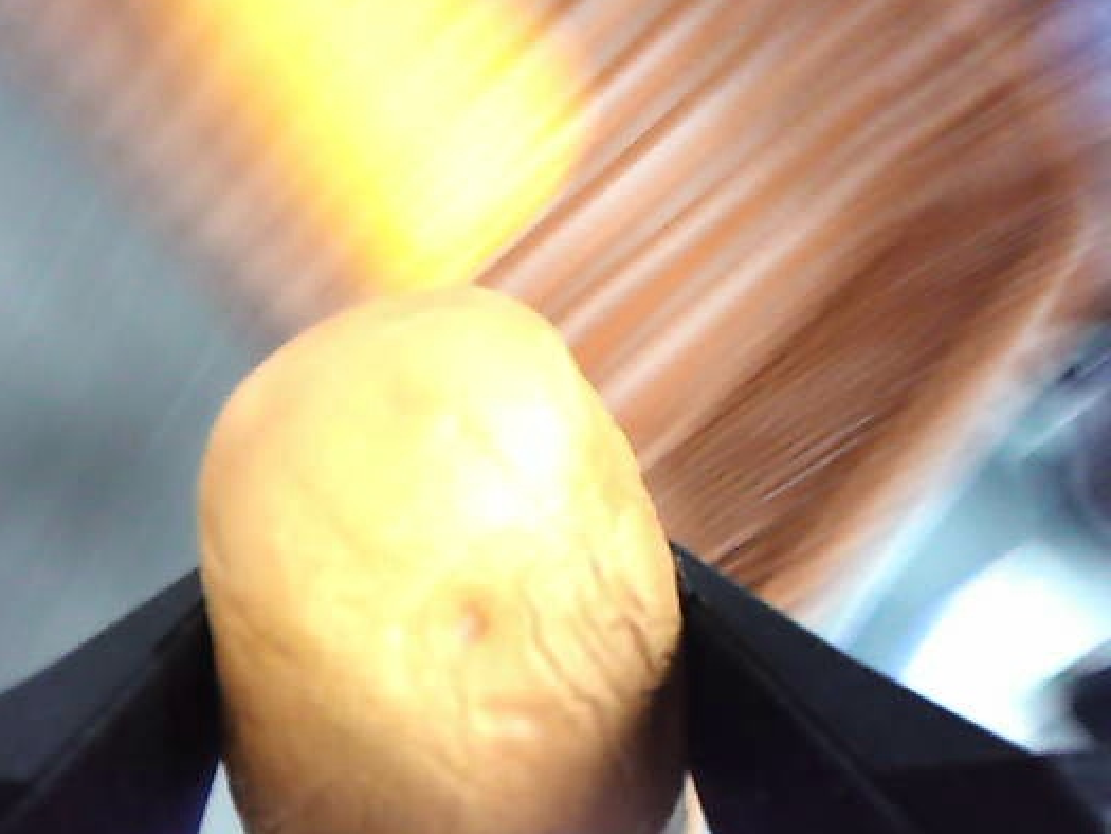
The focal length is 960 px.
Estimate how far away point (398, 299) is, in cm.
11.0
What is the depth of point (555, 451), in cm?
9.7
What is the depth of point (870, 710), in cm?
8.6
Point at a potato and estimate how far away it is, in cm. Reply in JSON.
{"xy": [441, 591], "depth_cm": 9.2}
